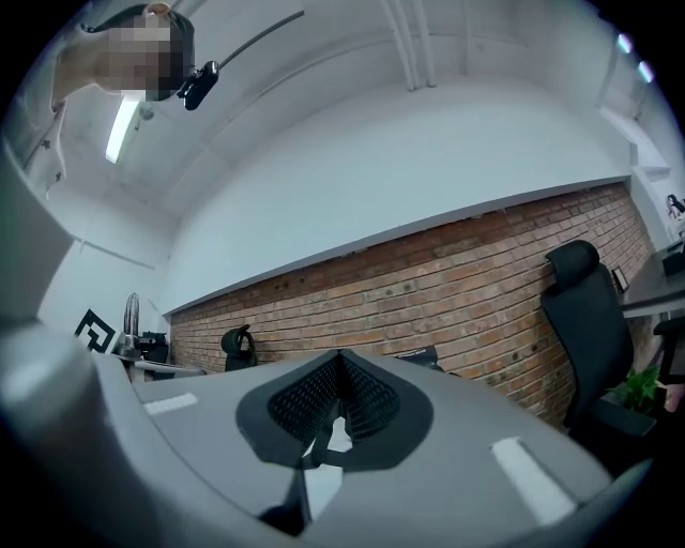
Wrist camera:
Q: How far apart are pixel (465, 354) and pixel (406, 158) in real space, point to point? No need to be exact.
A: About 939 millimetres.
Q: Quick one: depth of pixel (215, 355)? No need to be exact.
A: About 1030 millimetres.
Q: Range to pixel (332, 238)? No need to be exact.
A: About 720 millimetres.
